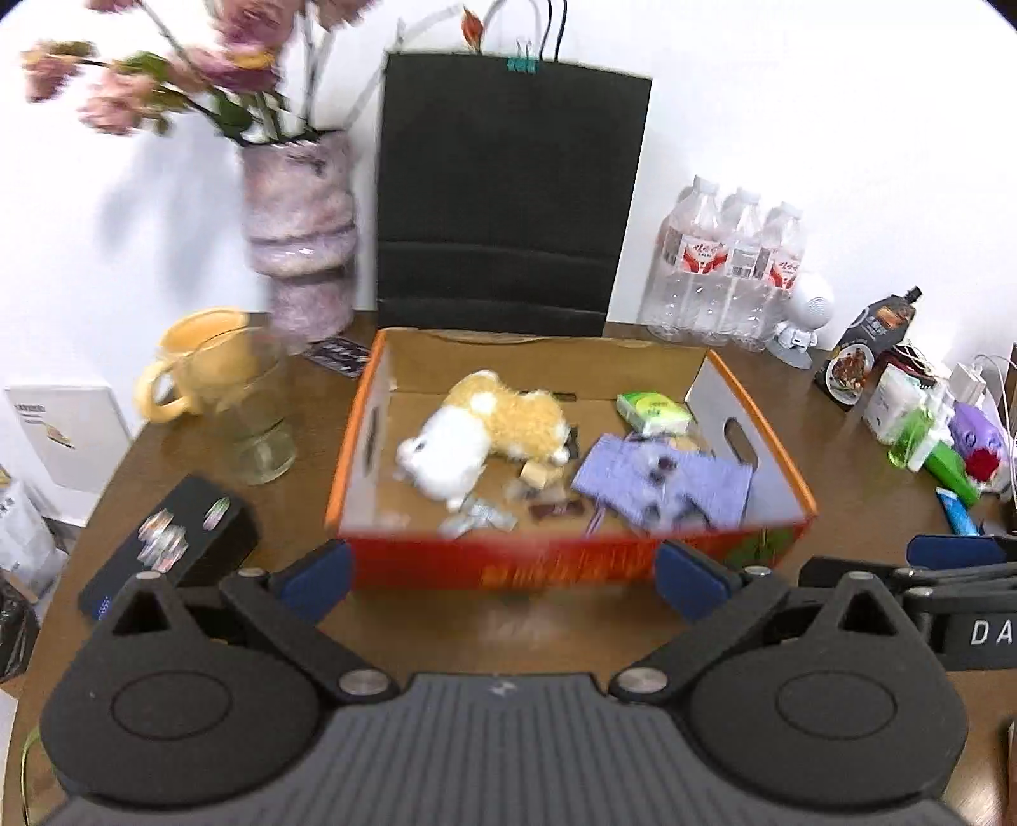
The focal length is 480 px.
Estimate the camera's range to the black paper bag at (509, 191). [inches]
Looking through the camera, the black paper bag at (509, 191) is about 16.7 inches away.
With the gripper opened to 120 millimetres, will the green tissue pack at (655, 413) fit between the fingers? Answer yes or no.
yes
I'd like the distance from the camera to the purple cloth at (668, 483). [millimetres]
The purple cloth at (668, 483) lies at roughly 377 millimetres from the camera.
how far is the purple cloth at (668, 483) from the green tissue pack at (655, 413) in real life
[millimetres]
Going straight from the green tissue pack at (655, 413) to the purple cloth at (668, 483) covers 76 millimetres.
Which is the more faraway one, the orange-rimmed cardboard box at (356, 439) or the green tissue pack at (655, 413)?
Ranking the orange-rimmed cardboard box at (356, 439) and the green tissue pack at (655, 413) by depth, the farther comes out as the green tissue pack.
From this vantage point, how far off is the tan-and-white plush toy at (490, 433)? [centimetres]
The camera is separated from the tan-and-white plush toy at (490, 433) by 37.2 centimetres.
